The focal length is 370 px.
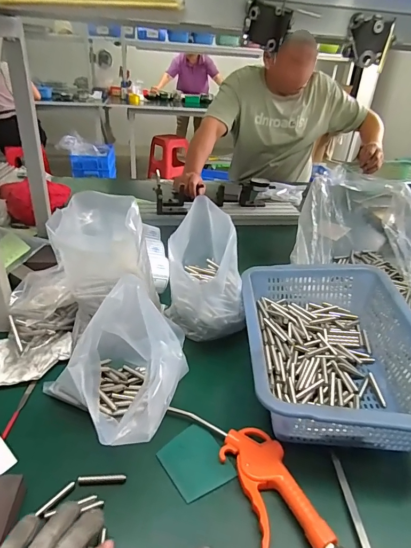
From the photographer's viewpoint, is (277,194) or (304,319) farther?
(277,194)

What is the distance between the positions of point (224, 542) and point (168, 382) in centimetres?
15.5

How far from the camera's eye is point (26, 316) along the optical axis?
1.842 feet

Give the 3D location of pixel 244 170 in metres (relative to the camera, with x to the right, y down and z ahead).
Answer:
(0.168, -0.452, 1.593)

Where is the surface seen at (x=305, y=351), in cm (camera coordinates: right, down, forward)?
(14.8, 11.5, 54.0)

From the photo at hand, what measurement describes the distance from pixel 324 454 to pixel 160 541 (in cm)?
19.9

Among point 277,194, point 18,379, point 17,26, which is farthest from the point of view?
point 277,194

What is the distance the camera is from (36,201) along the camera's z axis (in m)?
0.819

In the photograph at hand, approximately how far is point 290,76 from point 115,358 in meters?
1.255

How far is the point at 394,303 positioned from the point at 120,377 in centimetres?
39.6

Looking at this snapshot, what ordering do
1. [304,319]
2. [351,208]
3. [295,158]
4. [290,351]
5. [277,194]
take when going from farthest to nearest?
[295,158] → [277,194] → [351,208] → [304,319] → [290,351]

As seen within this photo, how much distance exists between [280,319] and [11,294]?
1.388 ft

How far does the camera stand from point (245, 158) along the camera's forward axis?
1566 millimetres

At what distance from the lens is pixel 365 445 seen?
0.421 metres

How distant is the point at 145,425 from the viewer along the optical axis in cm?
33.6

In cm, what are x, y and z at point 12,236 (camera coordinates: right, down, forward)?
(-38.6, -7.5, 73.1)

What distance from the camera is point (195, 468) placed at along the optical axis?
0.403 metres

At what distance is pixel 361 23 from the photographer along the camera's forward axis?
1.491 ft

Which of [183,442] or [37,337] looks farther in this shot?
[37,337]

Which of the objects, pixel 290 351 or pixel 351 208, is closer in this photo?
pixel 290 351

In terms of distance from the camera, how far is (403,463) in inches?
17.52

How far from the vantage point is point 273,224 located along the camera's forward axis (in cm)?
101.7

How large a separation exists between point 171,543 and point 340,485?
0.610 feet
